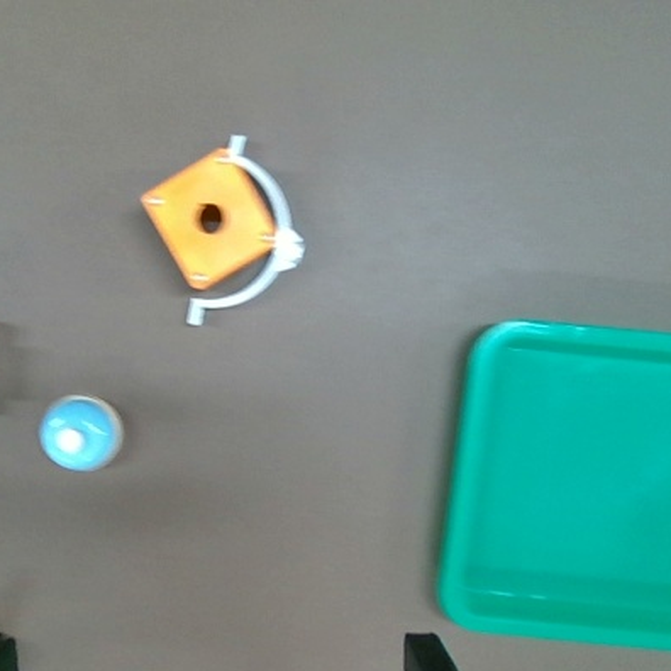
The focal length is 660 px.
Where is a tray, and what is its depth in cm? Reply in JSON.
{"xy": [621, 509], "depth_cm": 55.7}
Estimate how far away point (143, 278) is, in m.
0.543
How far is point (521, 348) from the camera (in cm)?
53.8
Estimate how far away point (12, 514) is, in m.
0.577
